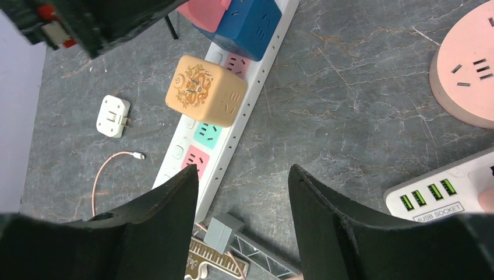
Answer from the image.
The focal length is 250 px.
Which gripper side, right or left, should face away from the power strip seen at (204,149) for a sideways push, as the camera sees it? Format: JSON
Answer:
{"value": "right"}
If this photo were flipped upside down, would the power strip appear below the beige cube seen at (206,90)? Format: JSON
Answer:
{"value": "no"}
